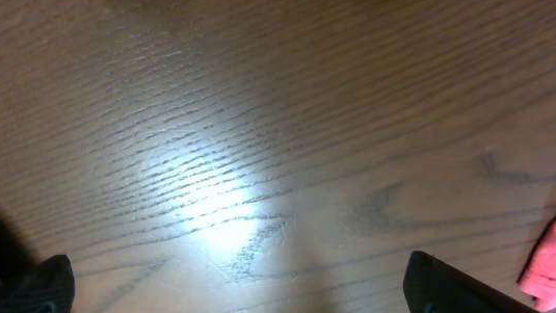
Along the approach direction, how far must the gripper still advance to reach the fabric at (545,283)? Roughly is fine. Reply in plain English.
11 centimeters along the approach axis.

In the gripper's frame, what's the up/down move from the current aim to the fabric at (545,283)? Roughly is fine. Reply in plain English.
Looks like 11 centimeters down.

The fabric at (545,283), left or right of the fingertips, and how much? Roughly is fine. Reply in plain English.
22 centimeters to the right, roughly.

